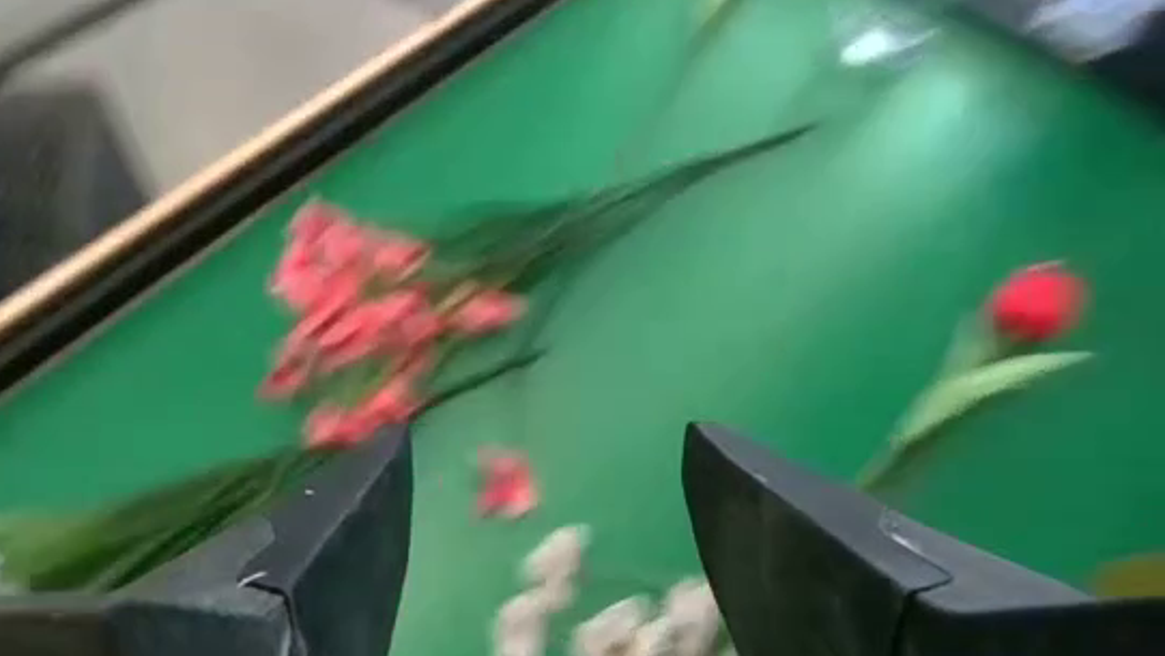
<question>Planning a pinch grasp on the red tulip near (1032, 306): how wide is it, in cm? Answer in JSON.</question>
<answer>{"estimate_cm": 5.0}</answer>
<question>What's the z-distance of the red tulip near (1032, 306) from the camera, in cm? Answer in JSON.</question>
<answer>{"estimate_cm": 38.3}</answer>
